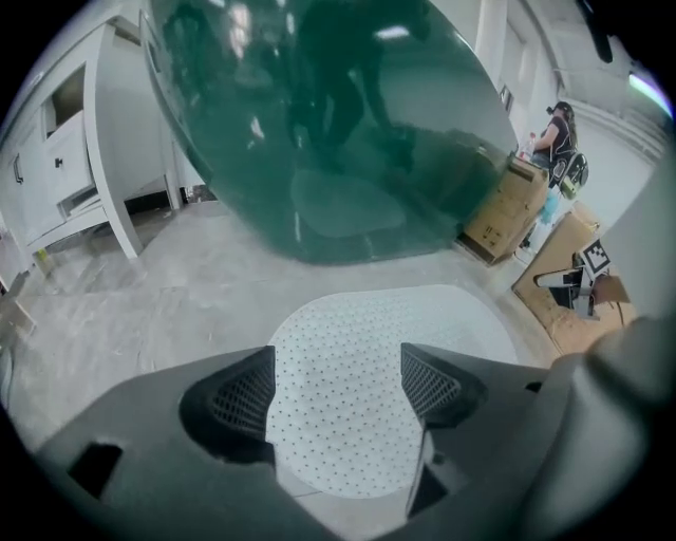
When the spot at pixel (198, 222) and the spot at pixel (279, 410) are compared by distance to the camera, the closer is the spot at pixel (279, 410).
The picture puts the spot at pixel (271, 333) at a depth of 0.278 m.
Looking through the camera, the spot at pixel (419, 144) is about 0.226 m away.
